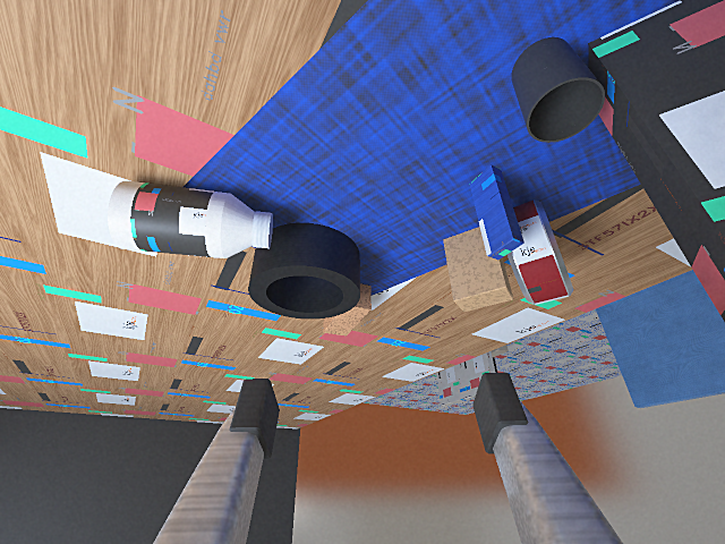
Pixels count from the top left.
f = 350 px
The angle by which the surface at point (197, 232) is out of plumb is 54 deg.
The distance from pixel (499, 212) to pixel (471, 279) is 8.1 centimeters.
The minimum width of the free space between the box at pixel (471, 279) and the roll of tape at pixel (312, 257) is 8.6 centimeters.
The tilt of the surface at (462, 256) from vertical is 0 deg.
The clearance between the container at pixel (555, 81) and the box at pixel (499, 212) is 5.5 centimeters.
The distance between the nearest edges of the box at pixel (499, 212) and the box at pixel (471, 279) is 5.0 centimeters.
